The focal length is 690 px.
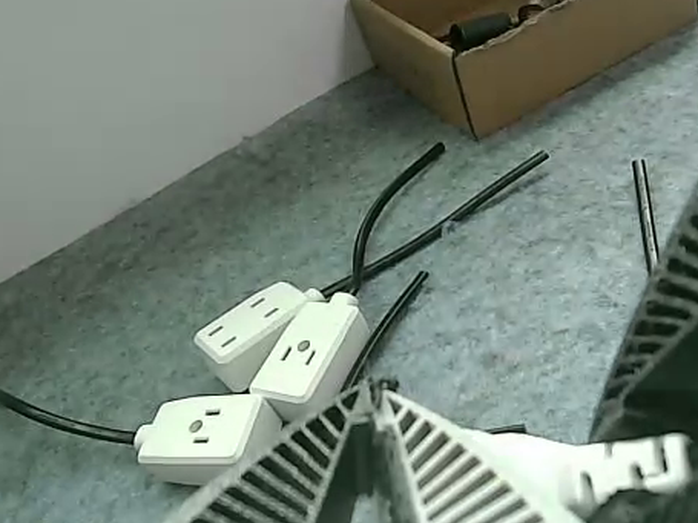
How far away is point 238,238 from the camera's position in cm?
38.7

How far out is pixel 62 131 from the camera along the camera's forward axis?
0.430 m

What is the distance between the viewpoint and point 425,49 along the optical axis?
0.371 metres

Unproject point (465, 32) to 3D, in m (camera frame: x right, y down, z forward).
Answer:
(0.067, -0.131, 0.401)

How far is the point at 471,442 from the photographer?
3.98 inches

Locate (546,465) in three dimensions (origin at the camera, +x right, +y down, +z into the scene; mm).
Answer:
(30, 31, 102)

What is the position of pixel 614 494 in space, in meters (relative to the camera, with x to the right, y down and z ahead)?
(0.038, 0.033, 0.095)

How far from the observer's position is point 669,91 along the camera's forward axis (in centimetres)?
34.1

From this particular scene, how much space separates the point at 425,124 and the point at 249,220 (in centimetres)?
11.6

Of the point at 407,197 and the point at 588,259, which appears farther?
the point at 407,197

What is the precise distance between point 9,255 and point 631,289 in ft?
1.216

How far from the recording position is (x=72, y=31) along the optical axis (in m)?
0.409

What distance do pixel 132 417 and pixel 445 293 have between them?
14.7cm

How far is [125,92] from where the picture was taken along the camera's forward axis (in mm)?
435

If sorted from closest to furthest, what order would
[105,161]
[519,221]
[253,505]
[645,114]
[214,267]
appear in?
[253,505] < [519,221] < [645,114] < [214,267] < [105,161]

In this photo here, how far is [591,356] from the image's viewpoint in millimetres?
240

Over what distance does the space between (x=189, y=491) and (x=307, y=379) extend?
63 mm

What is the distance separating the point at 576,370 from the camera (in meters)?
0.238

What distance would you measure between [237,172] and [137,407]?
0.600ft

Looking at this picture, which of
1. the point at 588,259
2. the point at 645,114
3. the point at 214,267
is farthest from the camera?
the point at 214,267

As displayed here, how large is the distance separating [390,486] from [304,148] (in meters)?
0.351

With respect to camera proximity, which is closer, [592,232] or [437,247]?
[592,232]

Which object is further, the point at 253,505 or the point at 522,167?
the point at 522,167
